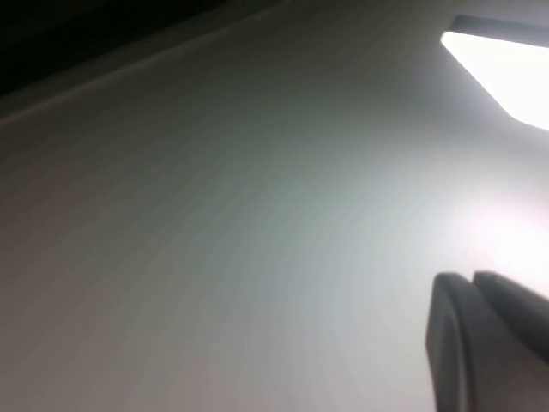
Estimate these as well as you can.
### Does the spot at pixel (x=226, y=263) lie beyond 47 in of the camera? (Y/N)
N.

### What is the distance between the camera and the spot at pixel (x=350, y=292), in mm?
Depth: 813 mm.

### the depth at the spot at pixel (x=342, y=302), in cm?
80.8 cm.

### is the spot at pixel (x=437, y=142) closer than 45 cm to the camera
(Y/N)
N.

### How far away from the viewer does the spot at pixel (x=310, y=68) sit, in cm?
Close to 96.6 cm.

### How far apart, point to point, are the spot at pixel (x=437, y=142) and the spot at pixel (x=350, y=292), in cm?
Roughly 30.6 cm.

